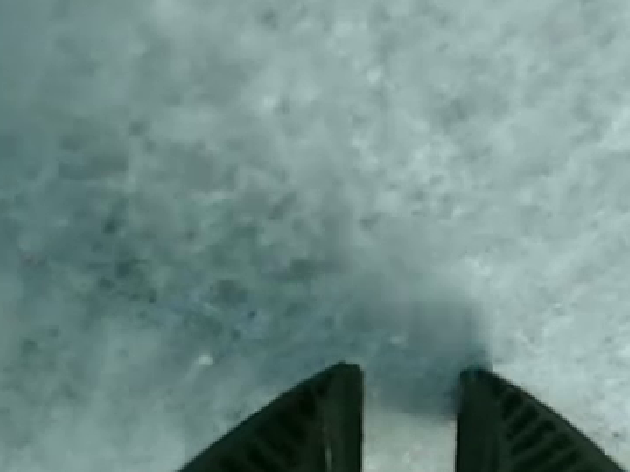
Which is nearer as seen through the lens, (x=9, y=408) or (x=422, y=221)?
(x=422, y=221)

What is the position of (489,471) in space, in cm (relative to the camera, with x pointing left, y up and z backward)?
(-2.4, -3.2, -10.5)

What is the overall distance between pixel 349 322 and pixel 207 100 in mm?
37

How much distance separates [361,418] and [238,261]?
2.8 cm

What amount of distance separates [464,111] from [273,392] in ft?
0.174

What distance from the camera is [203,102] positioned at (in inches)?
4.06

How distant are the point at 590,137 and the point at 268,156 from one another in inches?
1.66

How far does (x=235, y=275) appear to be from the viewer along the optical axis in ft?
0.375

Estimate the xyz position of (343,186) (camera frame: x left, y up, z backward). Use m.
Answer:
(-0.004, 0.007, -0.106)

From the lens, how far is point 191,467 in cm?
9.9

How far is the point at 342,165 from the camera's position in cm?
10.5

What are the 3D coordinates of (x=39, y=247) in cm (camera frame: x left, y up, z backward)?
(3.8, -0.2, -11.6)

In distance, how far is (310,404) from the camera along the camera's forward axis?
0.108 m

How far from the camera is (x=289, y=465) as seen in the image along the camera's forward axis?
0.099m

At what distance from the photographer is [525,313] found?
0.112 m

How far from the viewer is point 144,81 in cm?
10.3

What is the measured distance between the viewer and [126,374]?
0.411 ft

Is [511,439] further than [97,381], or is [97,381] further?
[97,381]

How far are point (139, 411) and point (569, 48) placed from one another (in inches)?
3.32
